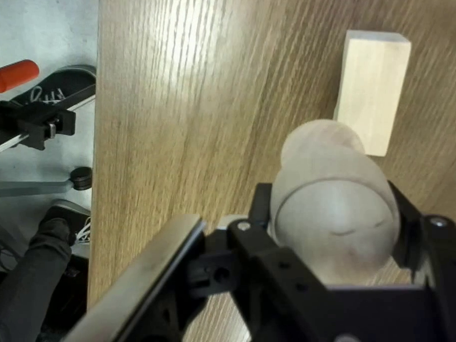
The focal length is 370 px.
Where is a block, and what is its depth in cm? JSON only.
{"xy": [376, 49], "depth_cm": 17.8}
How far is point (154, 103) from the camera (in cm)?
24.1
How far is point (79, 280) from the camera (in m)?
1.257
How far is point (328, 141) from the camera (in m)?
0.161
